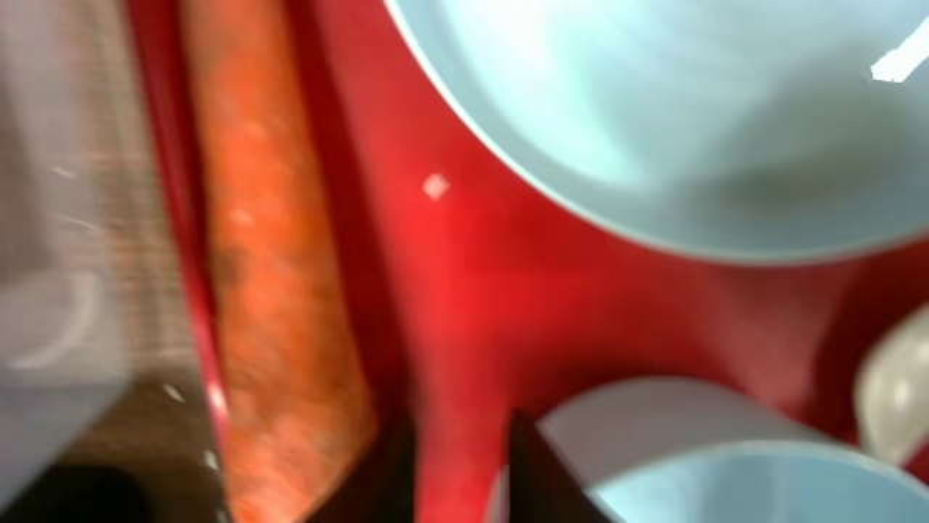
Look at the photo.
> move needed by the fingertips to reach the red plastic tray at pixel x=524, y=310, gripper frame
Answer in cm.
Right by 1.7 centimetres; up by 0.2 centimetres; forward by 4.3 centimetres.
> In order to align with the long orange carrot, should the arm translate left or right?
Left.
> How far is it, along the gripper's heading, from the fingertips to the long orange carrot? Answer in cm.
Approximately 0.7 centimetres.
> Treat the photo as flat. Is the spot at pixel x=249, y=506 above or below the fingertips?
Below.
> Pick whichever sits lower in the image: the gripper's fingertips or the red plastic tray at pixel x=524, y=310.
The gripper's fingertips.
